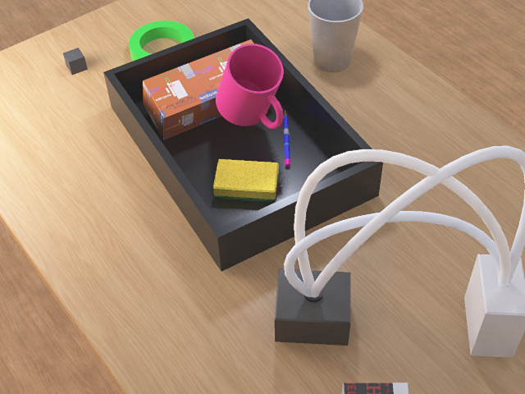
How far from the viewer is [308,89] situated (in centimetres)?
118.4

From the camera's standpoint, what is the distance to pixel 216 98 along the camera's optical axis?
1183 mm

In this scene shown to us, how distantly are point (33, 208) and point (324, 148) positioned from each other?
443 mm

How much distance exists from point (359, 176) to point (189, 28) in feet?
1.65

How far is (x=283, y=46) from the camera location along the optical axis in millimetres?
1371

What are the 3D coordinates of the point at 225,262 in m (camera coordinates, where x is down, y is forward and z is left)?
(0.087, 1.051, 0.050)

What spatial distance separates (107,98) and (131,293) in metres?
0.39

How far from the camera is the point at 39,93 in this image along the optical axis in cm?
130.5

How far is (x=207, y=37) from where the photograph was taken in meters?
1.27

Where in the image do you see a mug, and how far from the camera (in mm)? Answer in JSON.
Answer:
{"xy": [254, 76], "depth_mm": 1191}

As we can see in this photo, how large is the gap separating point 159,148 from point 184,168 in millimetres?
82

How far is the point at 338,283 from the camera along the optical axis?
3.210 ft

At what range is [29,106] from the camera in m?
1.29

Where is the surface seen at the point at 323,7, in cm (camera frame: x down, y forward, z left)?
(-31.3, 130.1, -10.1)

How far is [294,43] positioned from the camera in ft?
4.51

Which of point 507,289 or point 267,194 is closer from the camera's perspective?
point 507,289

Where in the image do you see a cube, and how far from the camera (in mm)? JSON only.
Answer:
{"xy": [75, 61], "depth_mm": 1318}

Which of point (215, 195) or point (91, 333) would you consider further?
point (215, 195)

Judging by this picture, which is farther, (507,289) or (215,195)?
(215,195)
